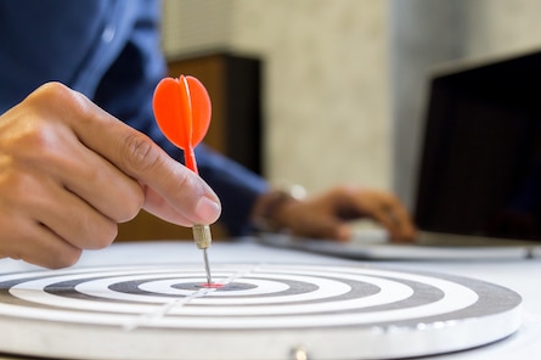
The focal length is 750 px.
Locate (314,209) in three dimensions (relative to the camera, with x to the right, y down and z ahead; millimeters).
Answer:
(89, 61, 1531)

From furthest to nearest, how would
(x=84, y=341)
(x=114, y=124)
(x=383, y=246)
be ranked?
1. (x=383, y=246)
2. (x=114, y=124)
3. (x=84, y=341)

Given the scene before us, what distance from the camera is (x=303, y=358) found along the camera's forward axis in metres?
0.35

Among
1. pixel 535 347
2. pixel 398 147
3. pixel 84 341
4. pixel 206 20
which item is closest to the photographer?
pixel 84 341

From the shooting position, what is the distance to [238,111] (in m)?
3.45

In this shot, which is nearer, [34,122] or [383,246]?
[34,122]

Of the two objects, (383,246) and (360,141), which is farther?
(360,141)

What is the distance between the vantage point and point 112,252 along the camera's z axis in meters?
1.10

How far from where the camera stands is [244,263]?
0.77 m

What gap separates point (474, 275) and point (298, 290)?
362 mm

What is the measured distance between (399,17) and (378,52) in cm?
16

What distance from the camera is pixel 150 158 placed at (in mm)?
545

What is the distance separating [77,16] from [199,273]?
2.66ft

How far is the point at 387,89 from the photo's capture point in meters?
2.99

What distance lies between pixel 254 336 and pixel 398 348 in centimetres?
7

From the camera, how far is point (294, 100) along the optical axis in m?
3.36

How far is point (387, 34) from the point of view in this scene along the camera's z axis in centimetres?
298

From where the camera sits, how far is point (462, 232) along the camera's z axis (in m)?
1.36

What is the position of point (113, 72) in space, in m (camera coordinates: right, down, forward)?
(-0.33, -0.23, 1.58)

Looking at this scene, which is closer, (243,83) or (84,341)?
(84,341)

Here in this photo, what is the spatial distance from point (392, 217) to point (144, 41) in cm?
63

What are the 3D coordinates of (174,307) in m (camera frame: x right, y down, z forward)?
(-0.05, 0.07, 0.41)

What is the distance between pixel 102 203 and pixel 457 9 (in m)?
2.78
